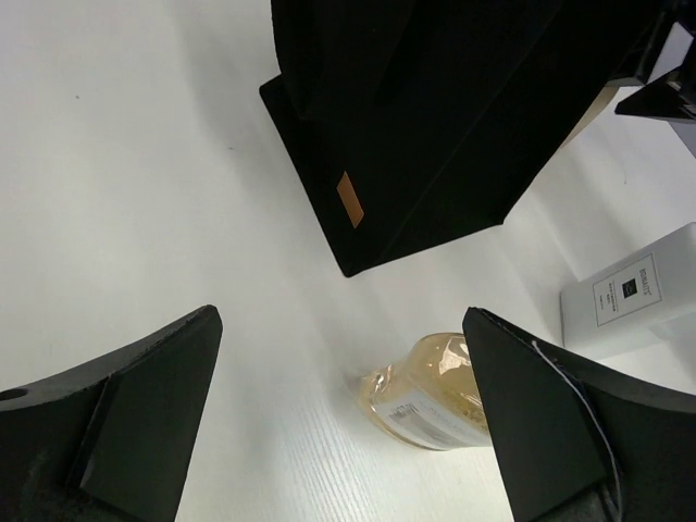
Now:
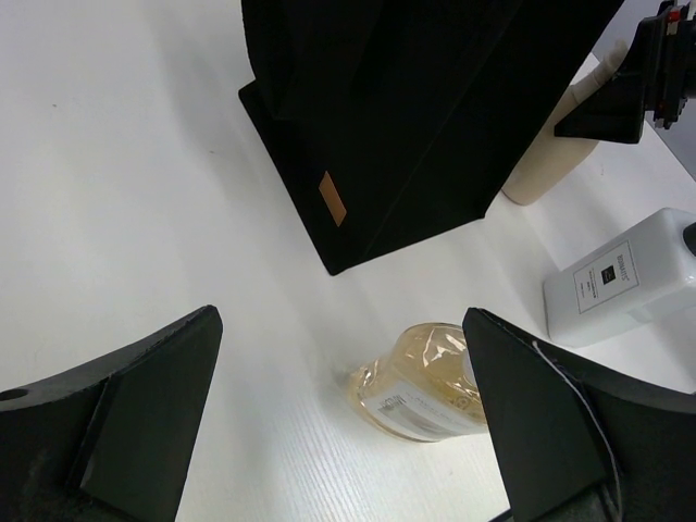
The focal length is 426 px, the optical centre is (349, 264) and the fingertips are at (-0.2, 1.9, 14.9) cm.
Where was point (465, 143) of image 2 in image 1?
[489, 149]
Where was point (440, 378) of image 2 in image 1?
[454, 390]
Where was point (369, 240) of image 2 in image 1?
[386, 243]
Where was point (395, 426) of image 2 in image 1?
[405, 433]
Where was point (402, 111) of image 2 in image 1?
[428, 116]
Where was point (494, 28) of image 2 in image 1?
[529, 35]
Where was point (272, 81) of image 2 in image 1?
[299, 80]
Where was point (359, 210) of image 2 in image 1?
[377, 212]
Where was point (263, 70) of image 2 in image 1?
[290, 69]
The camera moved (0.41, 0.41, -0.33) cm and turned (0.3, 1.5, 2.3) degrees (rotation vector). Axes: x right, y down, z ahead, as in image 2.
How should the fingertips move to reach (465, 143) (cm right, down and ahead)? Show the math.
Match in image 1: (489, 149)
Lens distortion: small
With the camera's turn undone = (489, 149) rotated by (-0.3, -1.5, -2.3) degrees = (472, 147)
Parallax in x = 472 - 465 = 7 px, too small to triangulate
Depth by eye: about 36.3 cm
Right of the camera: about 10.0 cm
Down from the camera: about -10.5 cm
Offset = (right, down, depth) - fingertips = (10.0, -10.5, 36.3) - (-0.2, 1.9, 14.9) = (10.2, -12.4, 21.4) cm
Between the fingers? no
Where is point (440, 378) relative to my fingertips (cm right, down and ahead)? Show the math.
Match in image 1: (454, 390)
Lens distortion: small, but there's too little parallax to triangulate reliably
Depth by eye: about 25.0 cm
Right of the camera = (x - centre x) * depth / focal length = (440 - 349) * 25.0 / 426 = 5.3 cm
Down from the camera = (y - centre y) * depth / focal length = (378 - 264) * 25.0 / 426 = 6.7 cm
Offset = (right, down, depth) - fingertips = (5.3, 6.7, 25.0) - (-0.2, 1.9, 14.9) = (5.5, 4.8, 10.1) cm
Between the fingers? no
